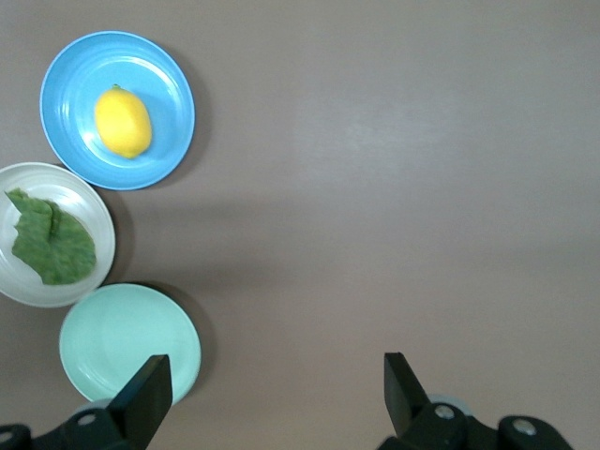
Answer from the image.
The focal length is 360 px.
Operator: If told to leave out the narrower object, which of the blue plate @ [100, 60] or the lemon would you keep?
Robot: the blue plate
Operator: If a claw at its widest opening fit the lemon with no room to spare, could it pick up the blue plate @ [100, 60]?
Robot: no
